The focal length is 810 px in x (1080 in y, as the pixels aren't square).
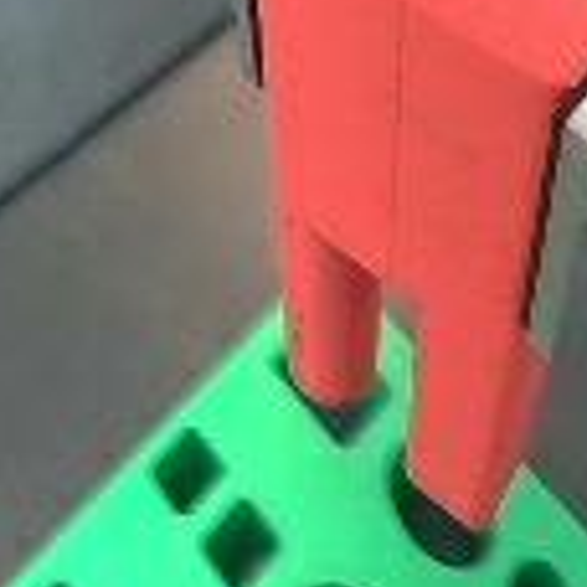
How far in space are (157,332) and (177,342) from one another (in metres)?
0.014

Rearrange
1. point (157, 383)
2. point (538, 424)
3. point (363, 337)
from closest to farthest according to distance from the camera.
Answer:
point (363, 337) < point (538, 424) < point (157, 383)

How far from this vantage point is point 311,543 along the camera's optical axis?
1.180 ft

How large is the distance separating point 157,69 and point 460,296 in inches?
18.73

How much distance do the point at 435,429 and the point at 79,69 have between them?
0.454 metres

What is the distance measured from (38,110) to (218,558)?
0.936 ft

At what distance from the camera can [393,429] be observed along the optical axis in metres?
0.380

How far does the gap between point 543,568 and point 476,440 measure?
0.716 feet

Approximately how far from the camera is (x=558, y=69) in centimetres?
10.4

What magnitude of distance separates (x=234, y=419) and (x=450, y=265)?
26.8 centimetres

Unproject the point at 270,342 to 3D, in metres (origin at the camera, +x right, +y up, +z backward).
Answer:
(-0.011, -0.019, -0.409)

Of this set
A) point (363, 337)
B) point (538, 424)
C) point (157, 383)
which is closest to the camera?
point (363, 337)

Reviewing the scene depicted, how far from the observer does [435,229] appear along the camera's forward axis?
0.133m

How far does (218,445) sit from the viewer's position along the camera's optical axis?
1.268 ft

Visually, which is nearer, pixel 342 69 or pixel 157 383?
pixel 342 69

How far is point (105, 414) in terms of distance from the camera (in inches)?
18.15

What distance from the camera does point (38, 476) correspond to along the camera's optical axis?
0.448 metres

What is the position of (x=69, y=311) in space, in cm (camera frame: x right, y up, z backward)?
(-13.3, -0.8, -49.6)

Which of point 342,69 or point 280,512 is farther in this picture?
point 280,512

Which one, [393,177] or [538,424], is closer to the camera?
[393,177]

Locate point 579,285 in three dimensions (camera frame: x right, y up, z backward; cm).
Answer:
(4.3, 0.1, -11.7)

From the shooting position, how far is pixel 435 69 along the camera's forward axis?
0.379 feet

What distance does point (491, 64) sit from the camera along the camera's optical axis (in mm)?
108
